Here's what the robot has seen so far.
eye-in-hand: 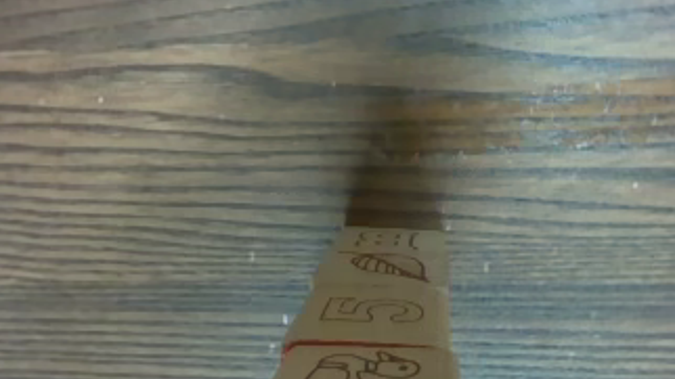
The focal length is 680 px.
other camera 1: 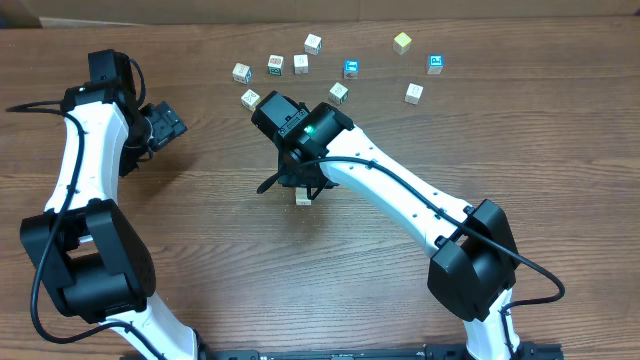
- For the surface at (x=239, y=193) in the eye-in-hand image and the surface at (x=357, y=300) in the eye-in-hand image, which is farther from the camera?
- the surface at (x=239, y=193) in the eye-in-hand image
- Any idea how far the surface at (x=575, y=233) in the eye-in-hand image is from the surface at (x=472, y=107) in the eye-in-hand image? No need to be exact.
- 2 inches
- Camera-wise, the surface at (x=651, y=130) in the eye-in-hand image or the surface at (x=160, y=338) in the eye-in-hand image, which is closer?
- the surface at (x=651, y=130) in the eye-in-hand image
